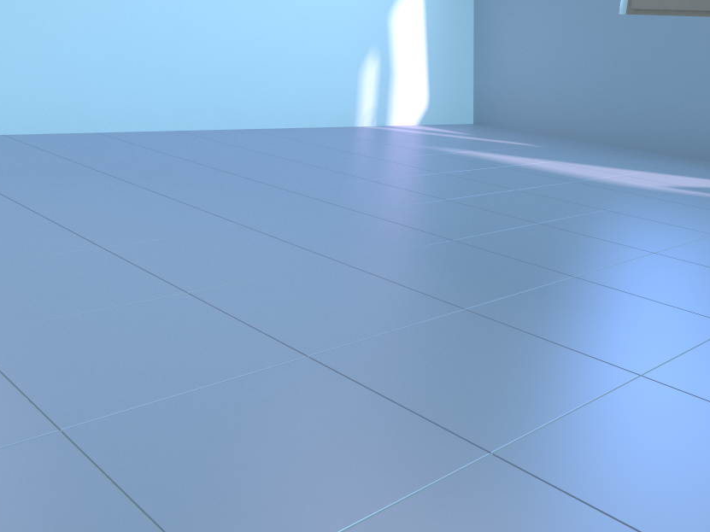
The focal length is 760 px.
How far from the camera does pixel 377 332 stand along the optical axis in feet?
4.25

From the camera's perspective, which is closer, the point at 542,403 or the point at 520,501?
the point at 520,501

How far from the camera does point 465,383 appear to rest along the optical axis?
112 centimetres

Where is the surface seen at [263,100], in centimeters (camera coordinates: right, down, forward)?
(-47, -85, 386)

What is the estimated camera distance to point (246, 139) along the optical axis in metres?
3.47

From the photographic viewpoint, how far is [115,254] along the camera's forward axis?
162cm

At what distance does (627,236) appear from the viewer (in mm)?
2115

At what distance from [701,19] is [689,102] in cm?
41

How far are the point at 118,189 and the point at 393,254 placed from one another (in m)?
0.95

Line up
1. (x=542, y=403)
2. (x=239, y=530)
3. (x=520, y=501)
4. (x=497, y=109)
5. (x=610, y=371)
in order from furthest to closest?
1. (x=497, y=109)
2. (x=610, y=371)
3. (x=542, y=403)
4. (x=520, y=501)
5. (x=239, y=530)

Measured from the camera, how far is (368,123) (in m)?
4.36

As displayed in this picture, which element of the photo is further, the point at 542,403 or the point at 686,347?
the point at 686,347

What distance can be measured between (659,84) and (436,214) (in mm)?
2408

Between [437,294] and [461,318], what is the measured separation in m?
0.13

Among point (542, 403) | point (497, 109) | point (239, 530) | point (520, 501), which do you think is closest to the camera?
point (239, 530)

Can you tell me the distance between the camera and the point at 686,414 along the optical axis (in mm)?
1077

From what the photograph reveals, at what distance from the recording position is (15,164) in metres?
2.51

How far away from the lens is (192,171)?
262 cm

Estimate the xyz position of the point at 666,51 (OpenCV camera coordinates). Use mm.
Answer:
(1641, -1128, 3953)

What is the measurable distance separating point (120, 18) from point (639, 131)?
2.74 metres

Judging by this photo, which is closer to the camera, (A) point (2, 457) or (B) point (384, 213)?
(A) point (2, 457)

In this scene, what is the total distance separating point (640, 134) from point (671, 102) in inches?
9.1

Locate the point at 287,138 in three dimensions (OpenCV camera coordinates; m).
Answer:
(-0.32, -0.61, 3.60)
